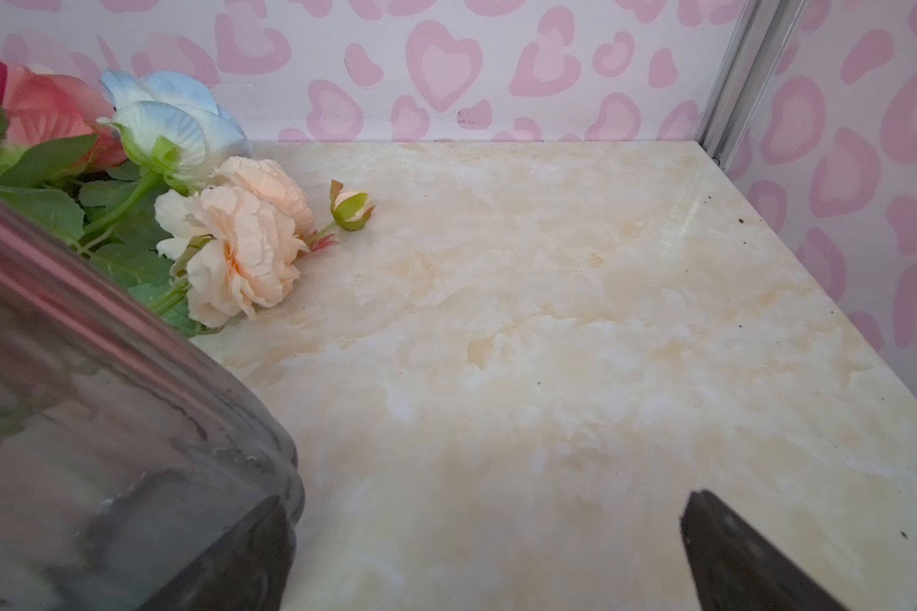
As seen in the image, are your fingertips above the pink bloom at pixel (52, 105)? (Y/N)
N
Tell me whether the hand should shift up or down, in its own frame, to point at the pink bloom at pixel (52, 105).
up
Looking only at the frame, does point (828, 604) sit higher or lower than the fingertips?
lower
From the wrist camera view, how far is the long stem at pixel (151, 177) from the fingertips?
28.7 centimeters
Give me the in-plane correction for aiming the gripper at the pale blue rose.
left: 18.4 centimeters / up: 5.7 centimeters
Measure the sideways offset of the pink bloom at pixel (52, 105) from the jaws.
left: 26.1 centimeters
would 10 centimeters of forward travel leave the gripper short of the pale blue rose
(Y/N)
Y
